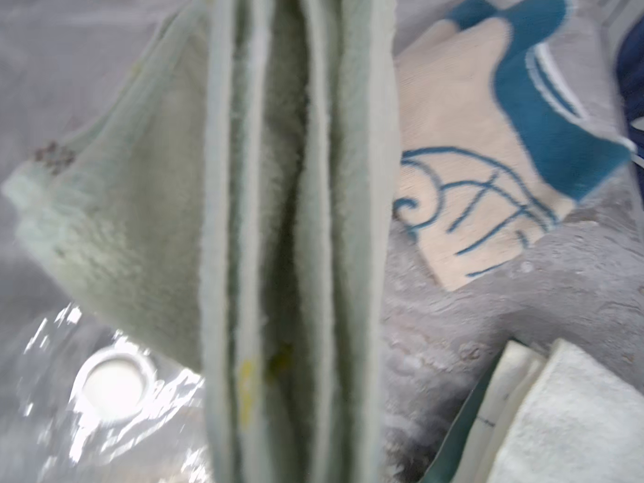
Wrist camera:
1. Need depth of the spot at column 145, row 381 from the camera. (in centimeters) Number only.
24.3
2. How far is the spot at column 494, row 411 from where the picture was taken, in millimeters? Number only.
246
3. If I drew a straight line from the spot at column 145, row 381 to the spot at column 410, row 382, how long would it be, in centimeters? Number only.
22.0
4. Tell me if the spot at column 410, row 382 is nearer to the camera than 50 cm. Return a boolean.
True
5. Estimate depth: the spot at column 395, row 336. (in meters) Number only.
0.284
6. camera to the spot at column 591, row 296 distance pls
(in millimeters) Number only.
326
